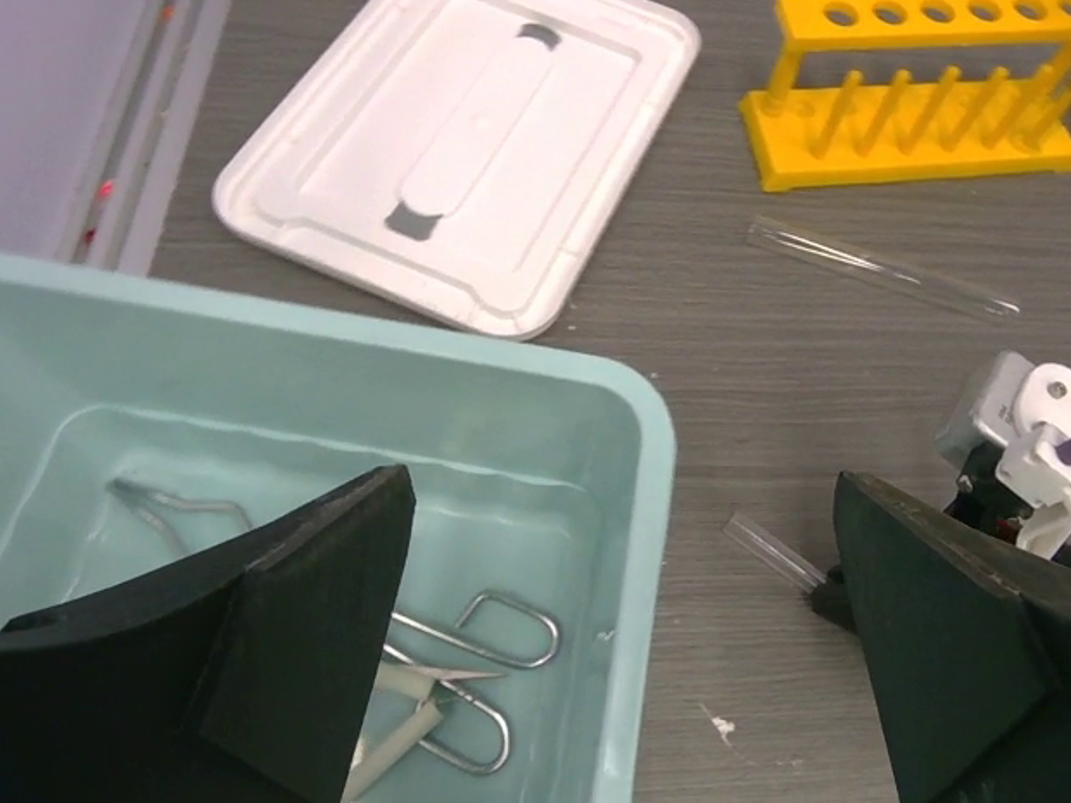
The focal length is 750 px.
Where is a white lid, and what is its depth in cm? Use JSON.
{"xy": [427, 177], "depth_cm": 46.7}
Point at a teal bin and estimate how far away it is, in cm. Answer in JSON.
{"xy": [92, 375], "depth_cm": 31.7}
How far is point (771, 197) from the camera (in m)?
0.495
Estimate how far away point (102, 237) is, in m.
0.445
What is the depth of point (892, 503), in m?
0.119
